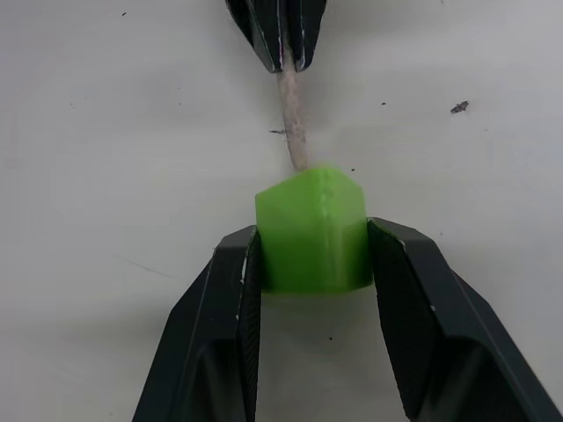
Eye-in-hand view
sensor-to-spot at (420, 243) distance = 7 cm
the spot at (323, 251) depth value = 8 cm
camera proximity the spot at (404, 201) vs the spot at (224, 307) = the spot at (224, 307)
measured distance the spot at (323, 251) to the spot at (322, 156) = 4 cm
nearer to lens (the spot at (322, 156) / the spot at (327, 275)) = the spot at (327, 275)
